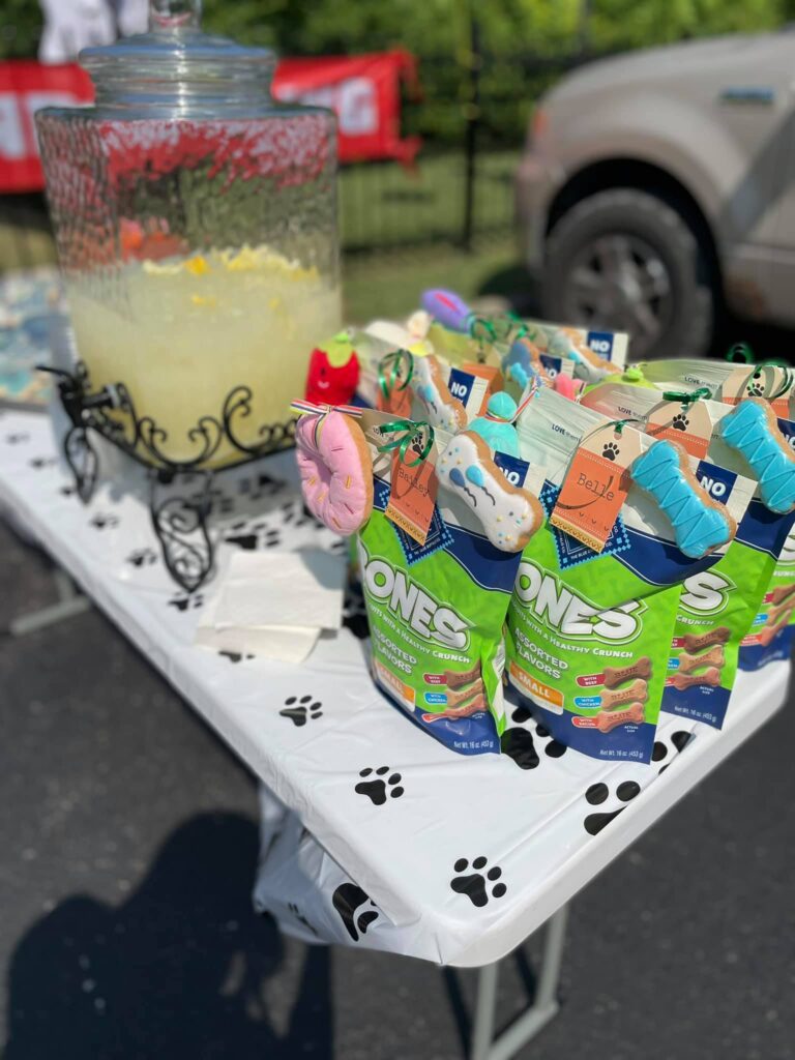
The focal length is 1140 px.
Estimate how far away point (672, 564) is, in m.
0.74
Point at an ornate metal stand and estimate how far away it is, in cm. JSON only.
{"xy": [163, 470], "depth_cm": 103.2}
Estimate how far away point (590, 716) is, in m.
0.83
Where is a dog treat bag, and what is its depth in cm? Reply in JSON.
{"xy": [614, 584], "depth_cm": 76.0}
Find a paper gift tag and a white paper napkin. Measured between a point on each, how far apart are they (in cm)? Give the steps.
Paper gift tag: pixel (596, 484), depth ~ 75.3 cm
White paper napkin: pixel (273, 604), depth ~ 97.1 cm
Offset across the image ~ 25.3 cm
Depth offset = 97.1 - 75.3 = 21.8 cm
Straight-line distance = sqrt(offset across the image**2 + depth offset**2) = sqrt(25.3**2 + 21.8**2) = 33.4 cm
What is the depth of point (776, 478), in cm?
74.6
